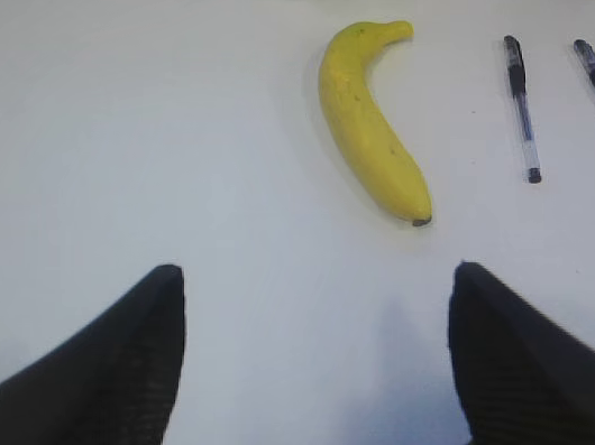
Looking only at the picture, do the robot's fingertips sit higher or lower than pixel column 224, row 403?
higher
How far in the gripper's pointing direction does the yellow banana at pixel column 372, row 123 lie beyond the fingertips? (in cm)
approximately 26.6 centimeters
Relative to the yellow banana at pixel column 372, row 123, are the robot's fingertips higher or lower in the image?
lower
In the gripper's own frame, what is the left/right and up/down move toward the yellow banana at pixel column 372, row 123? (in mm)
42 millimeters to the right; 43 millimeters down
